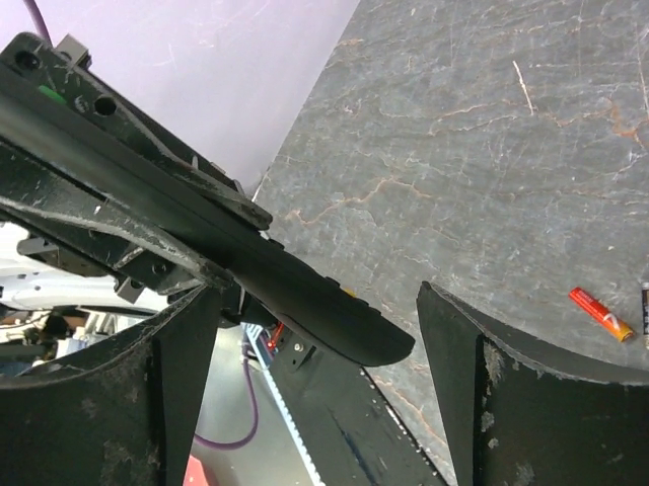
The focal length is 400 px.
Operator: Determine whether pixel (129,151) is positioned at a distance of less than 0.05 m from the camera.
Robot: no
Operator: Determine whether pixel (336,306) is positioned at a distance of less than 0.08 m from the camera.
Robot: no
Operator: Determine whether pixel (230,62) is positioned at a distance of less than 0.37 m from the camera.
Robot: no
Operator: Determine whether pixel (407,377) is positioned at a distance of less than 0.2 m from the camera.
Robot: no
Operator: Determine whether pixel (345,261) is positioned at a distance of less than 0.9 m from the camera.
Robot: yes
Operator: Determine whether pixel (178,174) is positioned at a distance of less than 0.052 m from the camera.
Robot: no
